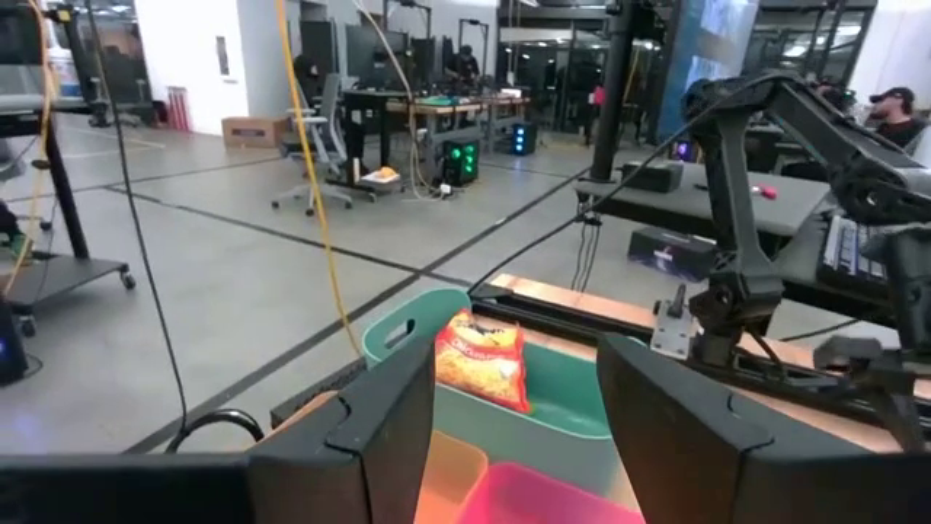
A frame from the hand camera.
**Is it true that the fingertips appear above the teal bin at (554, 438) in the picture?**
Yes.

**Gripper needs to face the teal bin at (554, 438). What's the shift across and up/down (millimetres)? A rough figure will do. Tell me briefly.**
That's 56 millimetres right and 198 millimetres down.

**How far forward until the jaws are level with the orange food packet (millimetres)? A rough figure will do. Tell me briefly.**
Roughly 363 millimetres.

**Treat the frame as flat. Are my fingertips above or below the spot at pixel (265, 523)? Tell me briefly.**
The fingertips appear above the spot at pixel (265, 523) in the frame.

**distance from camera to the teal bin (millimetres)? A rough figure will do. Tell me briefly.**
Roughly 369 millimetres from the viewpoint.

